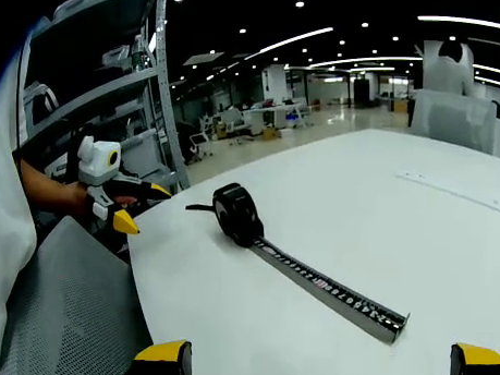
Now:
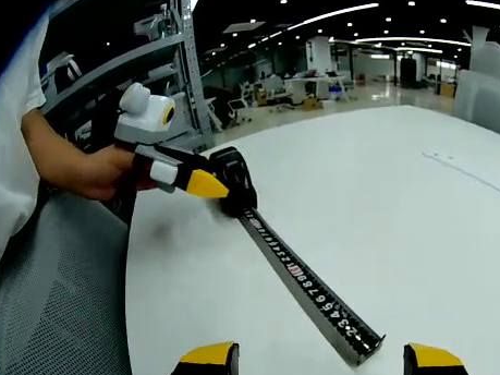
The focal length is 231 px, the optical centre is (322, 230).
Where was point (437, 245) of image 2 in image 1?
[424, 247]
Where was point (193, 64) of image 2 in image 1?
[166, 98]
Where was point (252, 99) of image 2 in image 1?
[211, 133]
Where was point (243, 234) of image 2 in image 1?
[258, 261]
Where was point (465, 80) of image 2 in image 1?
[421, 98]
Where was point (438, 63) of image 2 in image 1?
[390, 80]
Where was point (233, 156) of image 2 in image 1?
[240, 192]
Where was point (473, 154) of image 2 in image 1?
[437, 168]
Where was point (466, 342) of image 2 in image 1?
[465, 311]
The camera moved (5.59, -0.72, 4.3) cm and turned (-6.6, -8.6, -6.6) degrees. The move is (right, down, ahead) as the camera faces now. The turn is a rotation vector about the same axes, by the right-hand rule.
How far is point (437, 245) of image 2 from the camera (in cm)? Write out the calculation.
In image 1: (424, 247)
Lens distortion: too large to triangulate
Depth ≈ 22.4 cm
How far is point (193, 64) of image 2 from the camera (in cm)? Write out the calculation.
In image 1: (166, 98)
Lens distortion: too large to triangulate
Depth ≈ 73.7 cm
